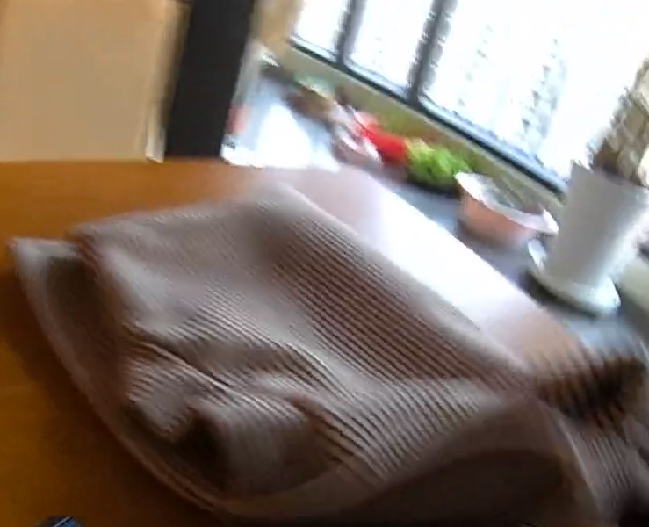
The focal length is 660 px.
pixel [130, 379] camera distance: 0.24 m.
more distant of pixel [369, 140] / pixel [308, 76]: Pixel [308, 76].
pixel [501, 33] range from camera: 2.75 m.
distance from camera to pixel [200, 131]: 1.44 m.
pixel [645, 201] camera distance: 1.79 m.
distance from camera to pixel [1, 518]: 0.19 m.
